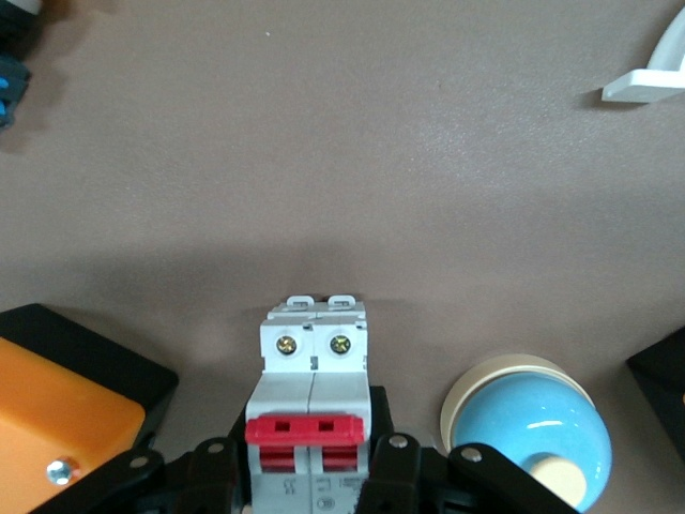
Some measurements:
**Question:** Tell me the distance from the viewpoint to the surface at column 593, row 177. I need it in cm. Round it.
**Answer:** 17 centimetres

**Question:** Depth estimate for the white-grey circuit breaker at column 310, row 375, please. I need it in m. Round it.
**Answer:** 0.14 metres

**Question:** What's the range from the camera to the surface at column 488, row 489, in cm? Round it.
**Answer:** 9 centimetres

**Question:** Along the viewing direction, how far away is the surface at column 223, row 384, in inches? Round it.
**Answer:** 7 inches

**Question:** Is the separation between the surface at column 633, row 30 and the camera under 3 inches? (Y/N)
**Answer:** N

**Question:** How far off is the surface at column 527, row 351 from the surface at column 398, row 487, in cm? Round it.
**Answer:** 11 centimetres

